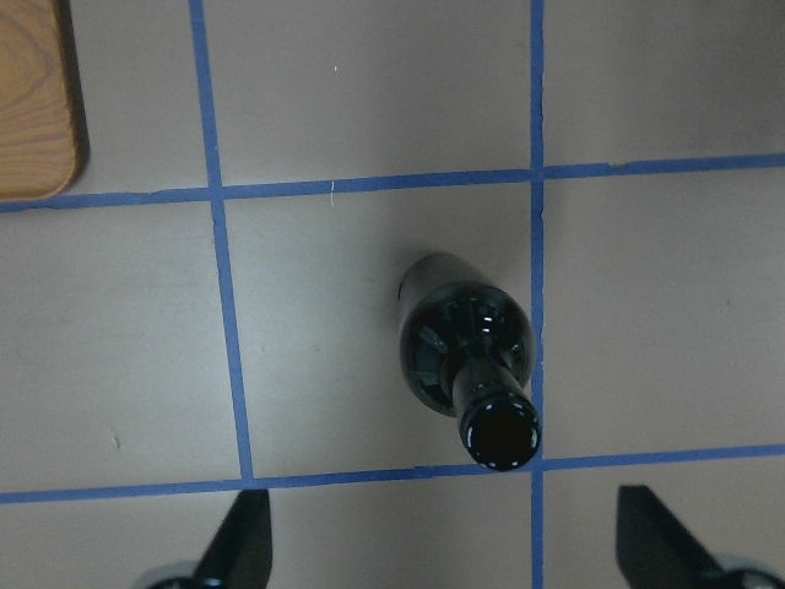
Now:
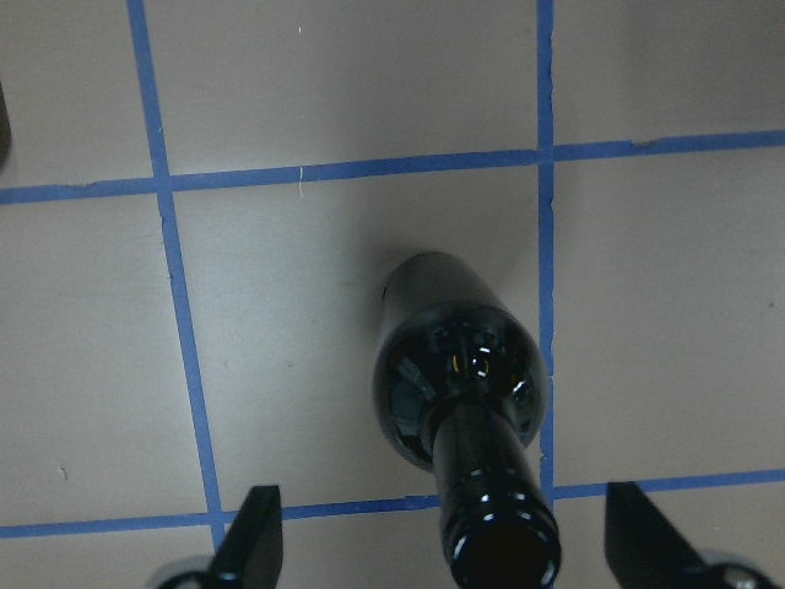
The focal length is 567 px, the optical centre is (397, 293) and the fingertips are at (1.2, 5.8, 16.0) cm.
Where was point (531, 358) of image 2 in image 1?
[524, 331]
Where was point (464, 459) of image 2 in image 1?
[473, 380]
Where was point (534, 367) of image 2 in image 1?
[526, 337]
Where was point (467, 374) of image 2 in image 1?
[474, 333]
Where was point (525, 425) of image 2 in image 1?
[518, 377]
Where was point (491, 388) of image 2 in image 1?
[493, 342]
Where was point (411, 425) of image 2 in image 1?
[432, 376]
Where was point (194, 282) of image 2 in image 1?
[238, 277]
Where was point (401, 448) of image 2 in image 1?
[424, 396]
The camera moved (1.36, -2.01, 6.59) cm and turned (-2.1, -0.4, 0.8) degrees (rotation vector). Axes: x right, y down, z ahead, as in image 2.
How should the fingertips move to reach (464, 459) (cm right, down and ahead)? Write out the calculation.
In image 1: (473, 380)
Lens distortion: small
With the camera's turn undone = (473, 380) rotated by (2.1, 0.4, -0.8) degrees = (478, 358)
Disparity in y = 358 - 459 = -101 px
Pixels from centre = 358 - 293 = 65 px
Depth = (focal length * move down - pixels from centre * move ahead) / disparity = (567 * (-2.01) - 65 * 6.59) / (-101) = (-1139.67 - 428.35) / (-101) = -1568.02 / (-101) = 15.5 cm
Right of the camera = (x - centre x) * depth / focal length = (464 - 397) * 15.5 / 567 = 1.8 cm
Down from the camera = (y - centre y) * depth / focal length = (459 - 293) * 15.5 / 567 = 4.5 cm
From the fingertips = (right, down, depth) - fingertips = (1.8, 4.5, 15.5) - (1.2, 5.8, 16.0) = (0.6, -1.3, -0.5) cm
Between the fingers? maybe
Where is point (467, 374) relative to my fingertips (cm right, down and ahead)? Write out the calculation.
In image 1: (474, 333)
Lens distortion: small
With the camera's turn undone = (474, 333) rotated by (2.1, 0.4, -0.8) degrees = (478, 311)
Disparity in y = 311 - 374 = -63 px
Pixels from centre = 311 - 293 = 18 px
Depth = (focal length * move down - pixels from centre * move ahead) / disparity = (567 * (-2.01) - 18 * 6.59) / (-63) = (-1139.67 - 118.62) / (-63) = -1258.29 / (-63) = 20.0 cm
Right of the camera = (x - centre x) * depth / focal length = (467 - 397) * 20.0 / 567 = 2.5 cm
Down from the camera = (y - centre y) * depth / focal length = (374 - 293) * 20.0 / 567 = 2.9 cm
From the fingertips = (right, down, depth) - fingertips = (2.5, 2.9, 20.0) - (1.2, 5.8, 16.0) = (1.3, -2.9, 4.0) cm
Between the fingers? no
